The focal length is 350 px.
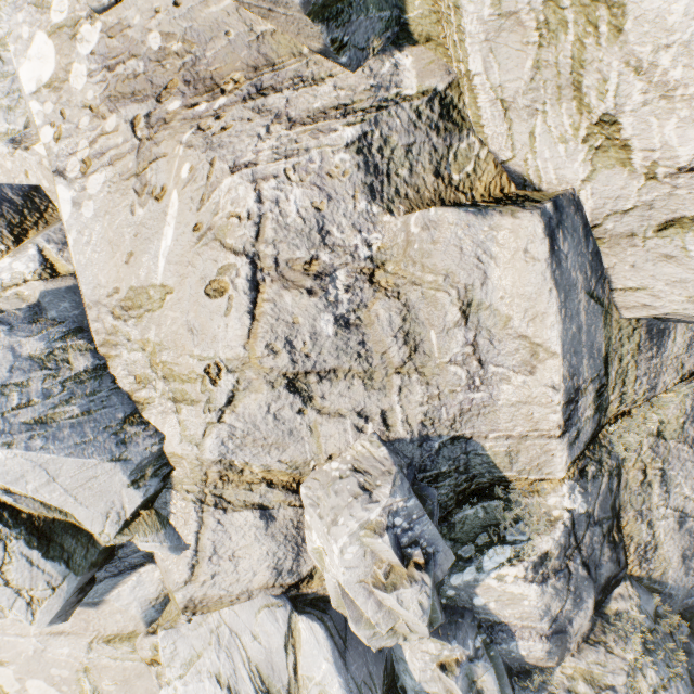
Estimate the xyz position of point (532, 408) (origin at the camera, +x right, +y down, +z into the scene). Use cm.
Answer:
(351, 116, 656)

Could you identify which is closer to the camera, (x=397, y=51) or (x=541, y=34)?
(x=541, y=34)

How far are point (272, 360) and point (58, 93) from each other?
6280 mm

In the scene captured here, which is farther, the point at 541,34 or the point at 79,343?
the point at 79,343

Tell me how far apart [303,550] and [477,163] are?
320 inches

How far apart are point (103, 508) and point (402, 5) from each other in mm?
10040

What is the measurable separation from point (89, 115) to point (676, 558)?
1698cm

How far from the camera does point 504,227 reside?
560cm

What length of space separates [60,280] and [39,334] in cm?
114

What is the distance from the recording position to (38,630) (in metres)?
7.54

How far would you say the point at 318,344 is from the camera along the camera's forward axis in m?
6.30

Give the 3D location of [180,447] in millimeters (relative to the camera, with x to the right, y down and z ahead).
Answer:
(-3150, 1898, 6566)

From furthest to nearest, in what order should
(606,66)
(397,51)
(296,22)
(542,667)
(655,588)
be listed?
(655,588), (542,667), (397,51), (296,22), (606,66)

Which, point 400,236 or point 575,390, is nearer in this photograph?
point 400,236

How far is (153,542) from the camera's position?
6.74 metres

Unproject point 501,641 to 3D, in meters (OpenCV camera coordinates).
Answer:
(3.60, 6.85, 8.08)

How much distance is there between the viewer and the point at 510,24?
4.65m

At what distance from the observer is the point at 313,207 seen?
19.0ft

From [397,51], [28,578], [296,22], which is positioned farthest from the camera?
[28,578]

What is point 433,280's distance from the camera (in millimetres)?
6066

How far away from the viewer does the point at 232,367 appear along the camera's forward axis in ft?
20.3

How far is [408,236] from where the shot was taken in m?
5.95

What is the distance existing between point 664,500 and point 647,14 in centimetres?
1006
